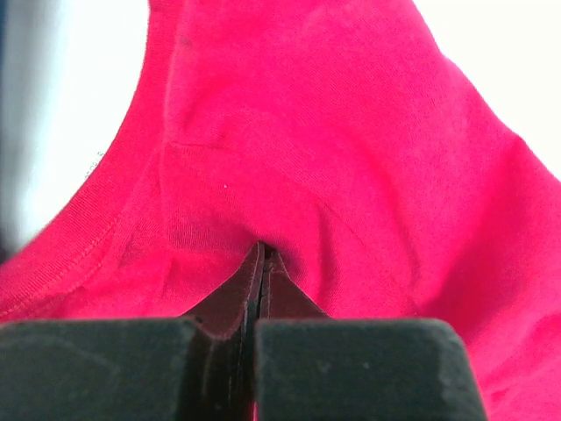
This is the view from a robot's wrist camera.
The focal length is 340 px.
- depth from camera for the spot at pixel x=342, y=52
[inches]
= 4.9
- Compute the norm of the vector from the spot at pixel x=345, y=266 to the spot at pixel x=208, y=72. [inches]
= 3.8
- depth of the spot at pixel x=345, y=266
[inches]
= 5.8
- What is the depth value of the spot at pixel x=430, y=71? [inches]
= 4.9
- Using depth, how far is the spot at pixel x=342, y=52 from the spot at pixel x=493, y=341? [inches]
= 5.3
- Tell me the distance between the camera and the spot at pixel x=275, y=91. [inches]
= 5.2
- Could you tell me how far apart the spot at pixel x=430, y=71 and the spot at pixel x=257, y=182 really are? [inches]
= 3.0
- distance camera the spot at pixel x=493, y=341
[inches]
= 5.8
